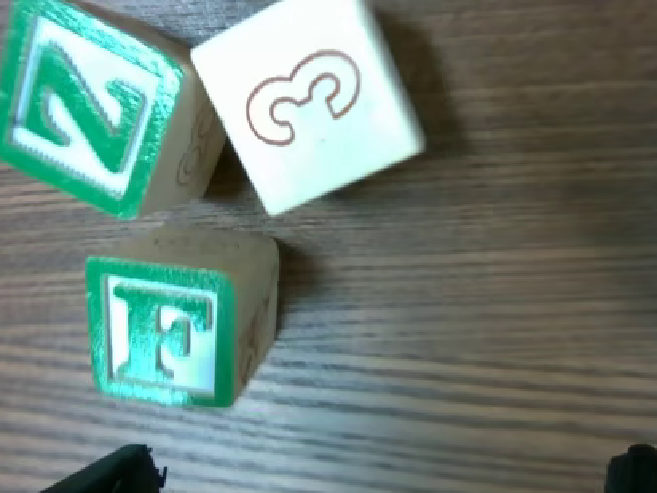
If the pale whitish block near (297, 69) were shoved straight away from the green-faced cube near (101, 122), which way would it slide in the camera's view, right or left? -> Right
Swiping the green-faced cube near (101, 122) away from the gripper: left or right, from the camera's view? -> Left
